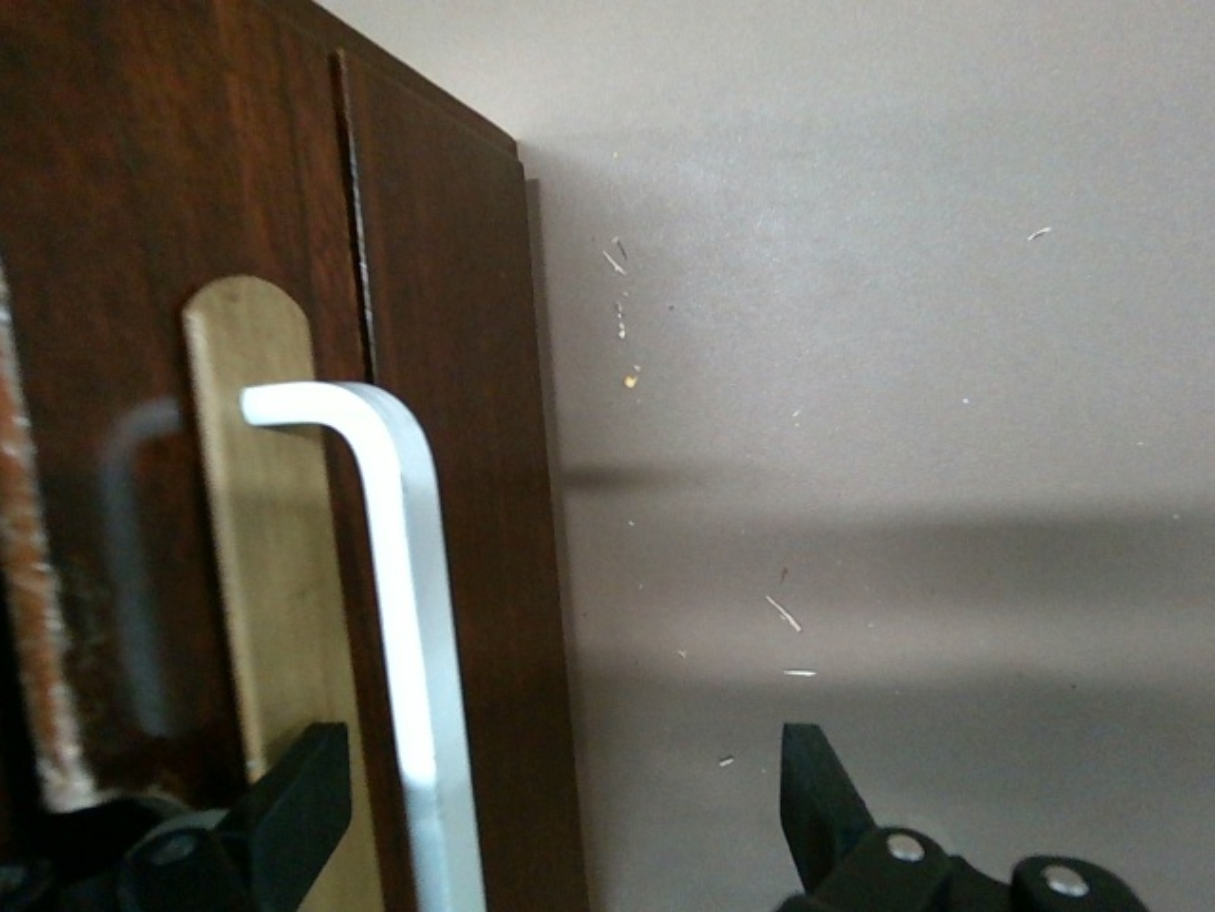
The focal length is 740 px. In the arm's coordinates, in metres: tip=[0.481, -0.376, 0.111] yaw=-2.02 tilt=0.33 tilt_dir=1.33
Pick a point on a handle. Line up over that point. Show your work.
Handle: at (386, 437)
Spot straight below the gripper: (686, 582)
Error right in the image ~ -0.019 m
Error up in the image ~ 0.072 m
Image right, in the arm's axes = (cos(yaw), sin(yaw)) = (cos(-2.02), sin(-2.02)) = (-0.434, -0.901)
Image up, in the arm's axes = (-sin(yaw), cos(yaw)) = (0.901, -0.434)
Move = error right * image right + error up * image up = -0.019 * (-0.434, -0.901) + 0.072 * (0.901, -0.434) = (0.073, -0.014) m
Goal = tip + move = (0.481, -0.376) + (0.073, -0.014) = (0.554, -0.390) m
Distance to move = sqrt(0.073**2 + (-0.014)**2) = 0.074 m
Lined up already (within 0.02 m)? 0.074 >= 0.02, so no
